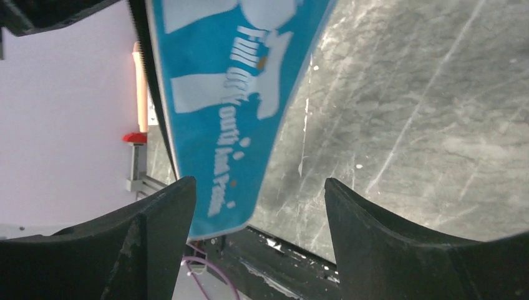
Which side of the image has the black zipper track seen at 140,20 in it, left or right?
Left

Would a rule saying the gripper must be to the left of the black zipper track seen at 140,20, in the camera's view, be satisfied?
No

